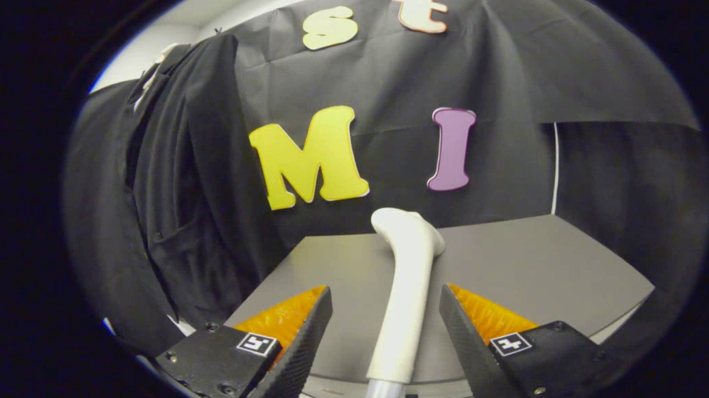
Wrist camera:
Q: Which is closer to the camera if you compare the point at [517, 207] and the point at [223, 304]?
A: The point at [223, 304]
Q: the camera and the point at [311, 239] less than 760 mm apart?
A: Yes
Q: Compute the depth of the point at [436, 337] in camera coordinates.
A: 134 mm
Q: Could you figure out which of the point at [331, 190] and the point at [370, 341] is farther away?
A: The point at [331, 190]
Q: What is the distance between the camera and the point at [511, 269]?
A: 189 mm
